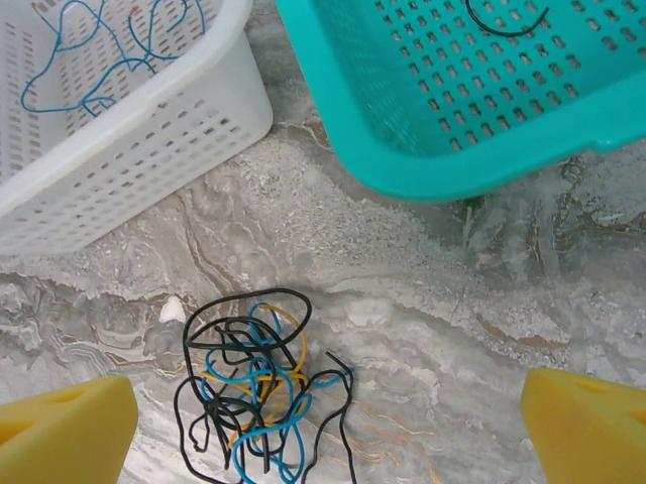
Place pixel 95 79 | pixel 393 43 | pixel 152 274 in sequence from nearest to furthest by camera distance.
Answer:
1. pixel 393 43
2. pixel 152 274
3. pixel 95 79

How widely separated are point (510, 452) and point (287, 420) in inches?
4.10

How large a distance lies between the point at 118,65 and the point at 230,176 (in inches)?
7.01

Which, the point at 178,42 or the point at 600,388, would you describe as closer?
the point at 600,388

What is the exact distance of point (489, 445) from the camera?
0.176 meters

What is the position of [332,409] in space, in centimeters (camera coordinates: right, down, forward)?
(0.4, 8.7, 20.5)

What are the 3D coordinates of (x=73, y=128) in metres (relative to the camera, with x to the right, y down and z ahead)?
(-0.222, -0.101, 0.344)

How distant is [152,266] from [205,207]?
2.22 inches

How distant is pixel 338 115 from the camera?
126 millimetres

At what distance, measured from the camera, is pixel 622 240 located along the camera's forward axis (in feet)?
0.587

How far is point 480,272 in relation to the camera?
197 millimetres

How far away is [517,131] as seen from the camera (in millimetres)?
104

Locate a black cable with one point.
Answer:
(506, 34)

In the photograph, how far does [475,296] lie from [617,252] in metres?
0.065

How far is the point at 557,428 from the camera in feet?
0.268

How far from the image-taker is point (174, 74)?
0.532 ft

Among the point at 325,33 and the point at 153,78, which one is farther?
the point at 153,78

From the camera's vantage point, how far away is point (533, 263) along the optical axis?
0.190 meters
